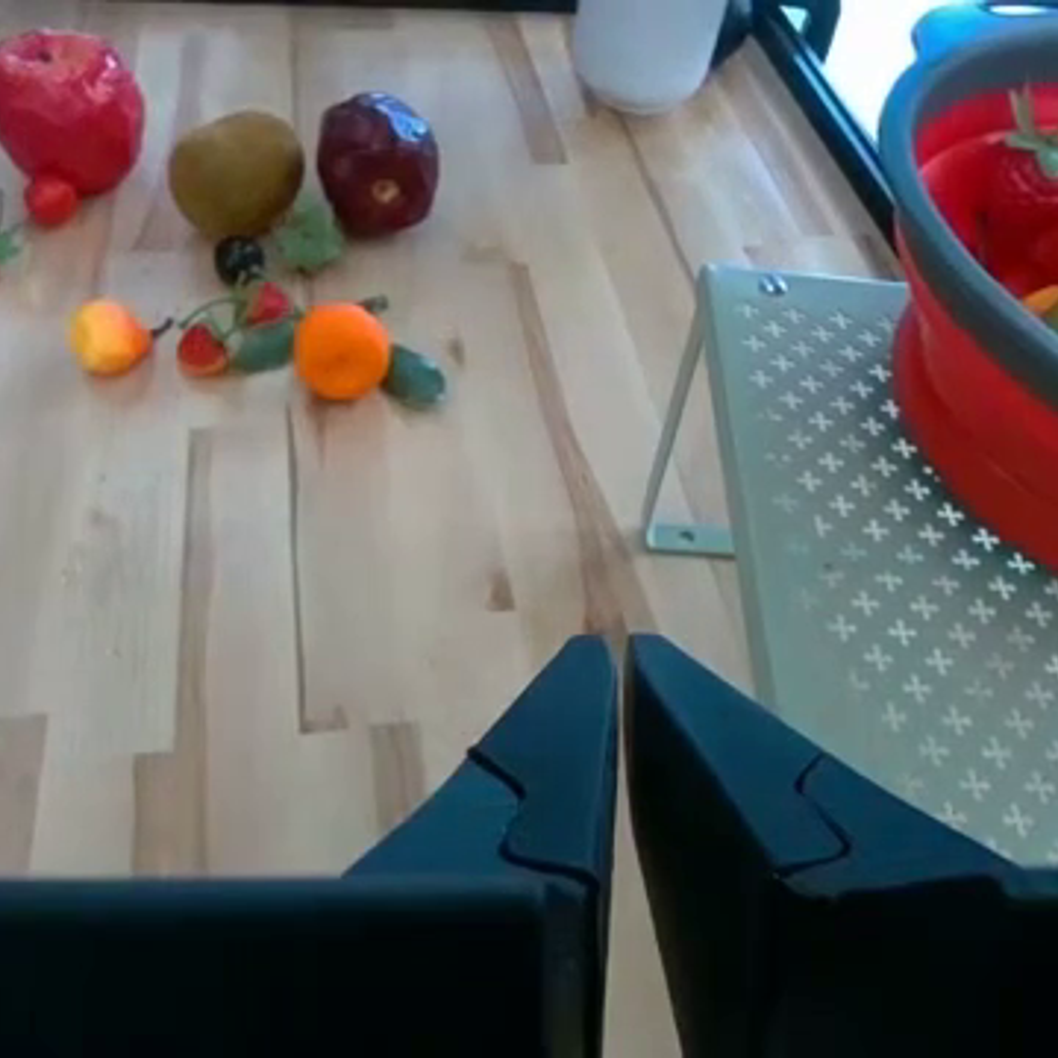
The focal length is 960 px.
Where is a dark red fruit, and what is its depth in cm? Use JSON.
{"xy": [380, 157], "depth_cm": 48.6}
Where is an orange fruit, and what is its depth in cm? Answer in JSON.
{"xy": [339, 342], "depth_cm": 42.5}
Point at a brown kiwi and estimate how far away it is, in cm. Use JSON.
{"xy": [236, 163], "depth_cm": 47.7}
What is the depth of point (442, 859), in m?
0.06
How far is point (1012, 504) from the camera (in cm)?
23.9
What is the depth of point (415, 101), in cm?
61.5
